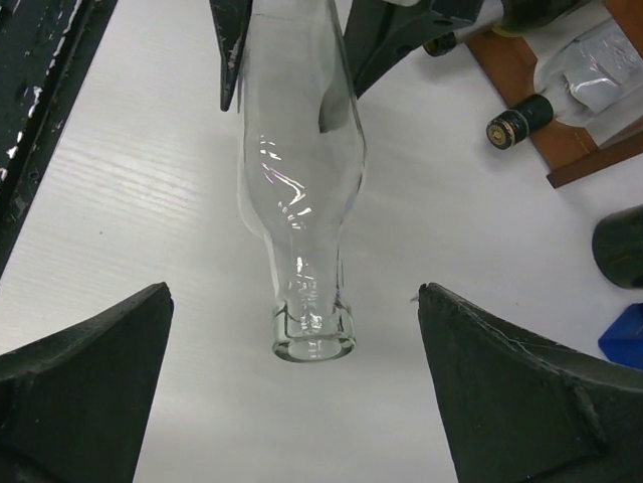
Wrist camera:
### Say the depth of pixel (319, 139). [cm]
~17.9 cm.

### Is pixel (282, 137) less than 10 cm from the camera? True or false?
False.

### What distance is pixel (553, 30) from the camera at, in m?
~0.404 m.

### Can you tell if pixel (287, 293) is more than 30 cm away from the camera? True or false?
False.

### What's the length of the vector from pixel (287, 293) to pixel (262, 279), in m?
~0.162 m.

